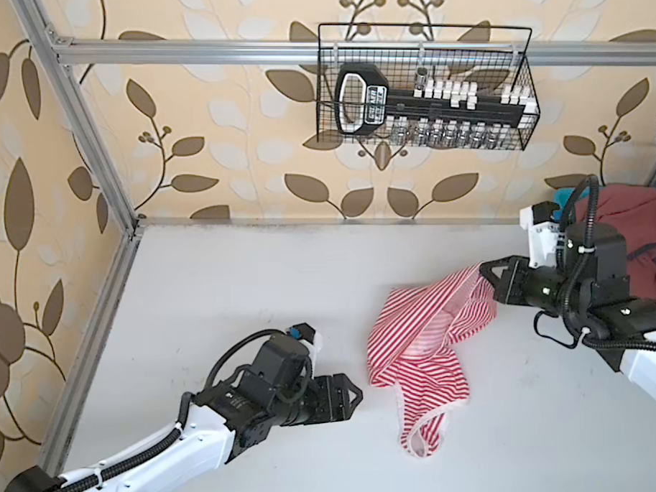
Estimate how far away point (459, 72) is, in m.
0.951
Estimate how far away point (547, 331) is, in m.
0.718
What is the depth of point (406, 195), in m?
1.211
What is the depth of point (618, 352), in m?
0.572
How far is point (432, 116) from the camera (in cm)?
86.0
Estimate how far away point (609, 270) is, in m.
0.613
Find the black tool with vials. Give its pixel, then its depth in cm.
(429, 108), 85.1 cm
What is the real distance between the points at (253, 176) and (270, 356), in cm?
61.0
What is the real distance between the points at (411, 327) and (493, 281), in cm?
18.1
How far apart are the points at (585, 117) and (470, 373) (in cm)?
55.9
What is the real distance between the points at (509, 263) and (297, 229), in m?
0.620
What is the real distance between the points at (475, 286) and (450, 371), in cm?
21.2
